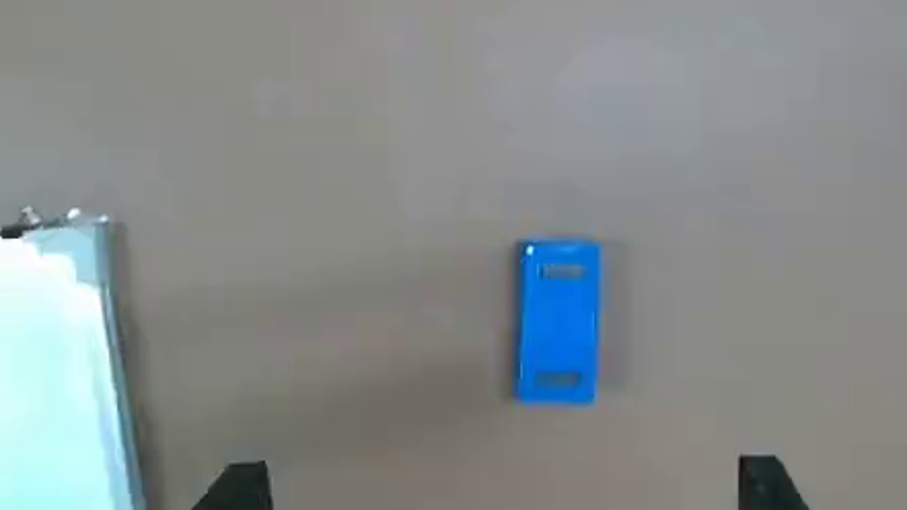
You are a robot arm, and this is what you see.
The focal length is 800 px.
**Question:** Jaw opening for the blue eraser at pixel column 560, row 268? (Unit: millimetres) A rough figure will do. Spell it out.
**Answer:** fifty-two millimetres

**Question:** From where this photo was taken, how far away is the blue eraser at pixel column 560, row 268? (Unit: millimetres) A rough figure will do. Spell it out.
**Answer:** five hundred thirty-one millimetres

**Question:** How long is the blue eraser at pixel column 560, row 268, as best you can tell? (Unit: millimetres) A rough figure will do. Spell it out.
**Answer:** one hundred ten millimetres

